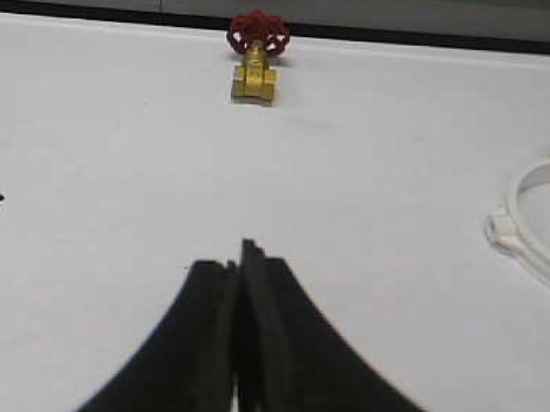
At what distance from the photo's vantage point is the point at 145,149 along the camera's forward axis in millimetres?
498

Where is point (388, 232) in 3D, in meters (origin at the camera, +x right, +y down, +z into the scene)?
(0.074, 0.017, 0.469)

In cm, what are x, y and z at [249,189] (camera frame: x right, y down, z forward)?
(-1.7, -1.1, 48.2)

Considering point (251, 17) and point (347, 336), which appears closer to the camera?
point (347, 336)

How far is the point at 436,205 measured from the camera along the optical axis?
492 millimetres

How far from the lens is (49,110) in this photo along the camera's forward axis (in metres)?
0.52

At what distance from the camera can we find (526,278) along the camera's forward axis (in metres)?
0.46

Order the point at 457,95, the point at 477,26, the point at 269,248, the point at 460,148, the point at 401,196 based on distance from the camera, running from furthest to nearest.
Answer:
the point at 477,26 > the point at 457,95 > the point at 460,148 > the point at 401,196 > the point at 269,248

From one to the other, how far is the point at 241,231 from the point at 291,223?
34 millimetres

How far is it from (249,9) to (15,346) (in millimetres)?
362

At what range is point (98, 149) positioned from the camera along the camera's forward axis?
1.614ft

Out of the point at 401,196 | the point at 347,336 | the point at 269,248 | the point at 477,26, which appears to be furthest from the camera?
the point at 477,26

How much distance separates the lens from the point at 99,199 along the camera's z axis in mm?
458

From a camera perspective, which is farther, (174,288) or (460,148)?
(460,148)

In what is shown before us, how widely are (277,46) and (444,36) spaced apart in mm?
161

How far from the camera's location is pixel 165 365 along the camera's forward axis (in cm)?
8.7

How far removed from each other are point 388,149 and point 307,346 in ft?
1.47

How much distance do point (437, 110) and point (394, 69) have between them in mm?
61

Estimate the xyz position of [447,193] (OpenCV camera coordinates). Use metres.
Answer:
(0.121, -0.009, 0.502)

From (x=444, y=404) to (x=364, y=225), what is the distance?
5.04 inches

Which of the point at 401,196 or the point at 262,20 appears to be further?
the point at 262,20

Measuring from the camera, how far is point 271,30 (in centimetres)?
56.5

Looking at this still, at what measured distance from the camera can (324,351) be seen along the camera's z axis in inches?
3.59
